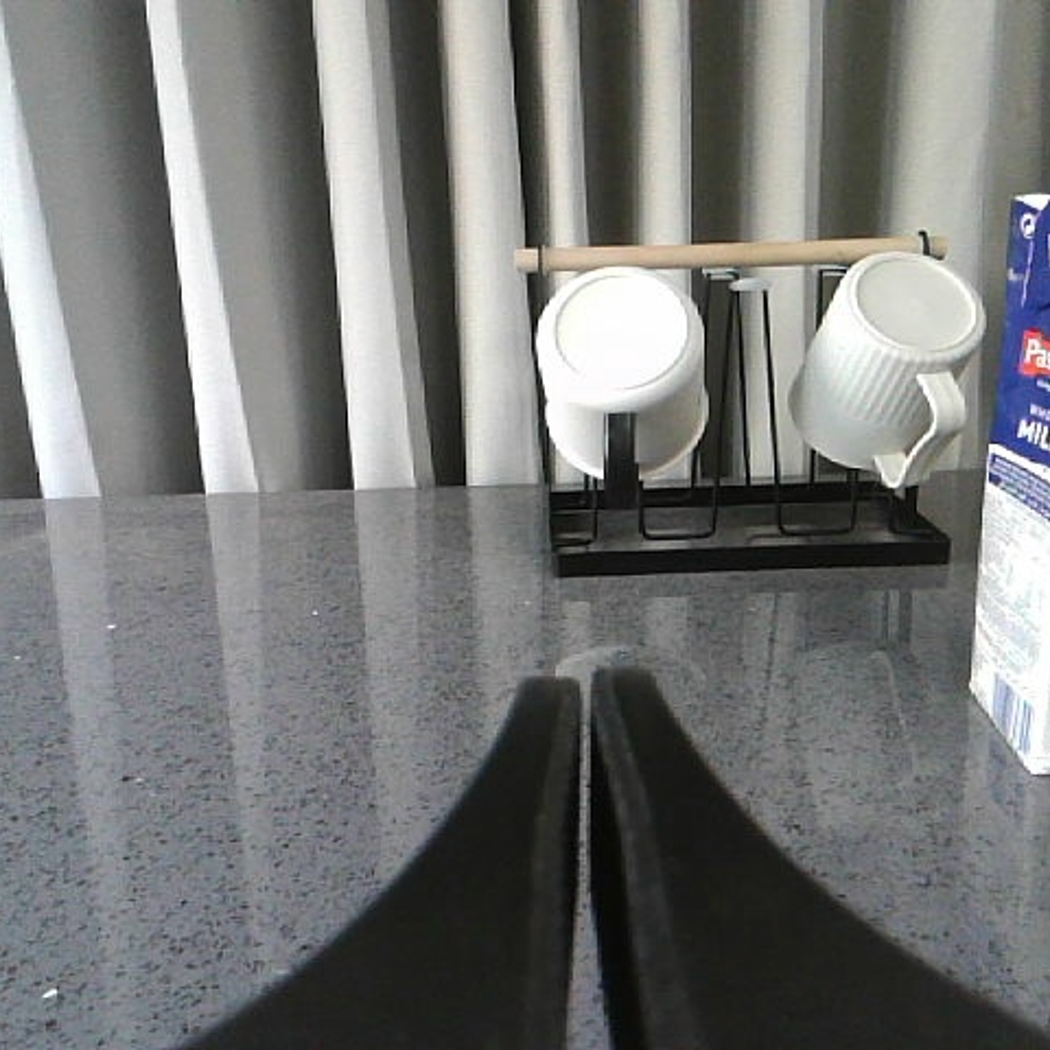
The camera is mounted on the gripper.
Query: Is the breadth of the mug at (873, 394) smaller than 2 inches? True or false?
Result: false
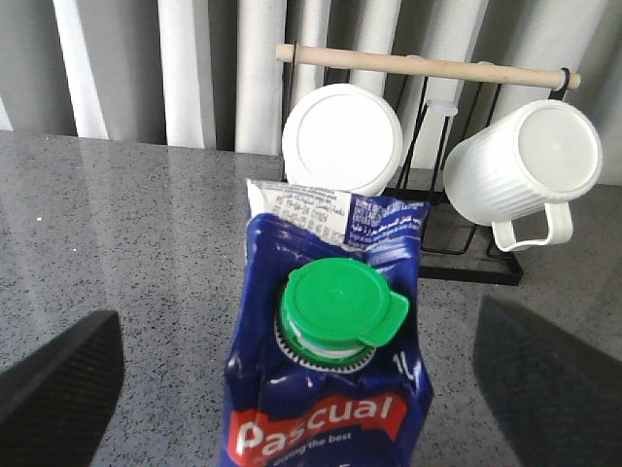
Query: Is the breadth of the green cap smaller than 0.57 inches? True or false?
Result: false
